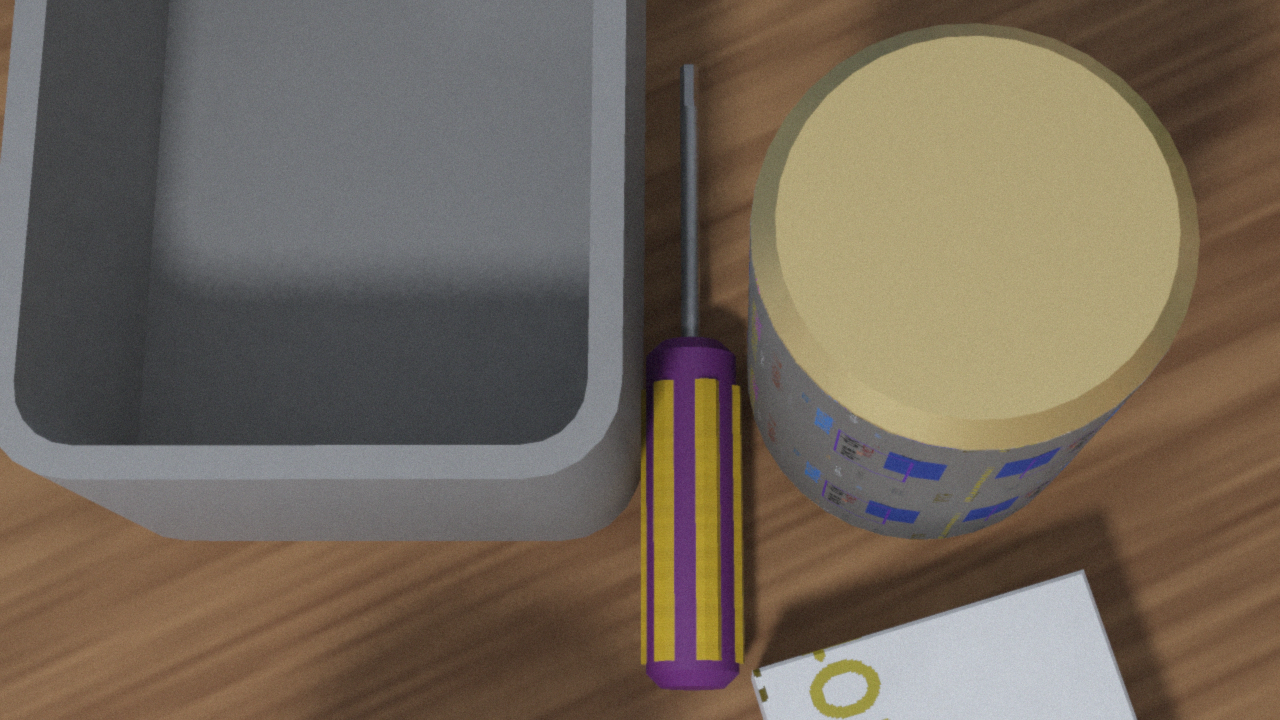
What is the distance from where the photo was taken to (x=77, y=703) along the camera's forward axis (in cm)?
41.2

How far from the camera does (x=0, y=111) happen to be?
44.6 cm

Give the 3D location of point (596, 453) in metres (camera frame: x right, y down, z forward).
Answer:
(-0.008, 0.017, 0.347)

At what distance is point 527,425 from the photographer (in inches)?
16.49

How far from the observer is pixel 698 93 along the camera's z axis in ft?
1.402

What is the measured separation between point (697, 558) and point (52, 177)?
5.85 inches

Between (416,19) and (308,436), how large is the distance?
10.1 centimetres

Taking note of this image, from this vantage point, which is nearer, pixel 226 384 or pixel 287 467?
pixel 287 467

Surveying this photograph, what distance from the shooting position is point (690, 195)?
42.0 cm

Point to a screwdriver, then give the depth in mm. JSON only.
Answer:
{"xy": [691, 475], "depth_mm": 397}

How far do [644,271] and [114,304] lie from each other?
4.54 inches

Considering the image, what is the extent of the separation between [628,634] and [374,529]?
2.32 inches

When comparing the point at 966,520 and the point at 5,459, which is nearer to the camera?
the point at 966,520

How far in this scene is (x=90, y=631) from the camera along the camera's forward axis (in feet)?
1.365

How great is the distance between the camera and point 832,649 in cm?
38.0

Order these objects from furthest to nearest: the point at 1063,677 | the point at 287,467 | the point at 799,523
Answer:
the point at 799,523 > the point at 1063,677 > the point at 287,467

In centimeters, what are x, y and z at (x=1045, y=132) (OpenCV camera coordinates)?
(6.7, -3.8, 31.7)

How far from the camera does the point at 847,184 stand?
316 millimetres
